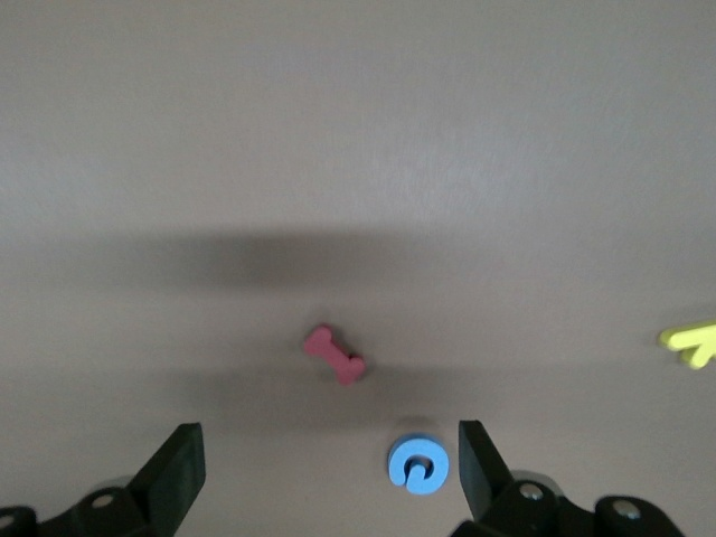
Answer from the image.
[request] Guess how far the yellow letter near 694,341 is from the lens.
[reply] approximately 0.220 meters
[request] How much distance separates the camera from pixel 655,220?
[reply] approximately 0.217 meters
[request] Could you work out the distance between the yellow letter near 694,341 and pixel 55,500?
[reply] approximately 0.360 meters
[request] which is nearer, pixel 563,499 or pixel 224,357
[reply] pixel 563,499
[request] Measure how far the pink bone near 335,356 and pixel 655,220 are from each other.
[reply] approximately 0.177 meters
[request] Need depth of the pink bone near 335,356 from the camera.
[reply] approximately 0.225 meters
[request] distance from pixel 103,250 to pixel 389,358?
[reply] approximately 0.162 meters
